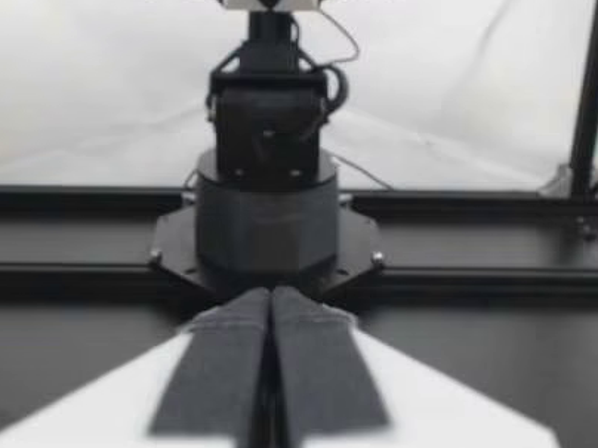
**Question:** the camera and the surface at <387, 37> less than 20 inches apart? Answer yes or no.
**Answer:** no

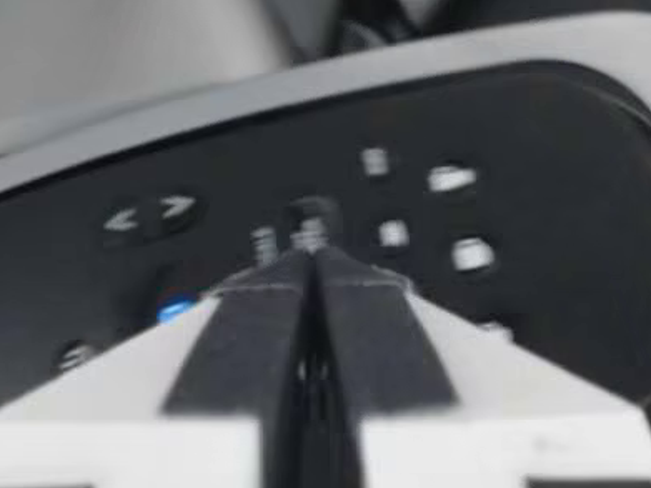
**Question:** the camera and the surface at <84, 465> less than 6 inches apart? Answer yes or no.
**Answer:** yes

